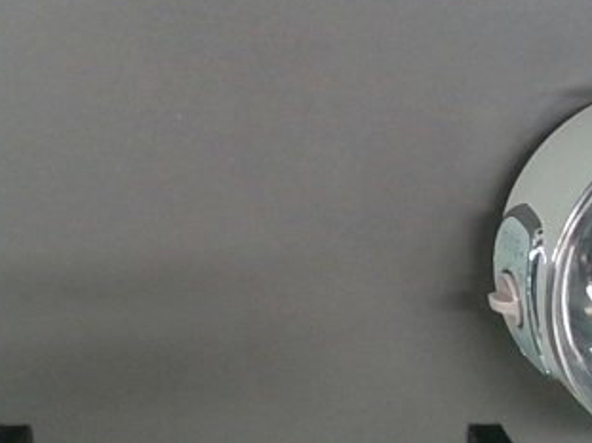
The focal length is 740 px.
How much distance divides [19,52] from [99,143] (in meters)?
0.093

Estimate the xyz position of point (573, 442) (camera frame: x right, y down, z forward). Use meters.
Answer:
(0.239, 0.189, 0.642)

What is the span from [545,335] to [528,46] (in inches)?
8.77

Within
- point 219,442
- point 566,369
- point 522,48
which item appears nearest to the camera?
point 566,369

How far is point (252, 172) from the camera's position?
23.08 inches

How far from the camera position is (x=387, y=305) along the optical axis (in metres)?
0.613

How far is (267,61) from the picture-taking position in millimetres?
565

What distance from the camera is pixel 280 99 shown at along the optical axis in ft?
1.877

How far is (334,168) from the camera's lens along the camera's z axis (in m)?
0.585

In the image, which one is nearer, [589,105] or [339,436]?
[589,105]

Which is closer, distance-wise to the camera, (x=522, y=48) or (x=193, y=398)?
(x=522, y=48)

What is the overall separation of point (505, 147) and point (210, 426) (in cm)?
34.0

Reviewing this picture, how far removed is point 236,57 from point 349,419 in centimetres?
31.8

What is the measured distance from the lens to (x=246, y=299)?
61.2cm

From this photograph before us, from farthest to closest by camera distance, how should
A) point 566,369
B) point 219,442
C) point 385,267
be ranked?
1. point 219,442
2. point 385,267
3. point 566,369

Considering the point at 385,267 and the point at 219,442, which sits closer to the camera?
the point at 385,267

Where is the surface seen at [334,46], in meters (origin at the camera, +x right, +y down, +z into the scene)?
(0.029, -0.135, 0.562)

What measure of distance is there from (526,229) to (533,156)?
7.9 centimetres

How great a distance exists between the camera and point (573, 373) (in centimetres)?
48.2

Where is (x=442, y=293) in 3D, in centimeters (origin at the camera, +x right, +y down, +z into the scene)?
(12.0, 5.9, 61.0)

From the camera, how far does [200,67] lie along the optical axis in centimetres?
56.6

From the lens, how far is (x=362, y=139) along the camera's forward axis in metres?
0.580

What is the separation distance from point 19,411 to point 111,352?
0.100 metres
